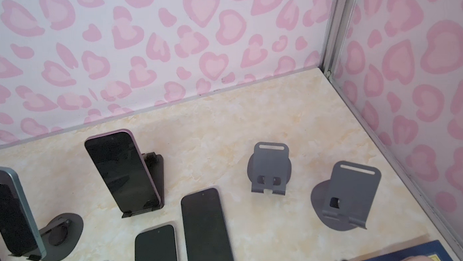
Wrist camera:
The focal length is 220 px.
<question>Wider than 6 in? I mean the grey phone stand seen at (x=342, y=197).</question>
<answer>No.</answer>
<question>Ignore everything else; how wide is the pink-edged phone?</question>
<answer>~2.9 in.</answer>
<question>What's the z-distance of the blue book from the camera?</question>
<answer>~12.0 in.</answer>
<question>For this image, determine the depth of the pink-edged phone.</question>
<answer>~13.3 in.</answer>
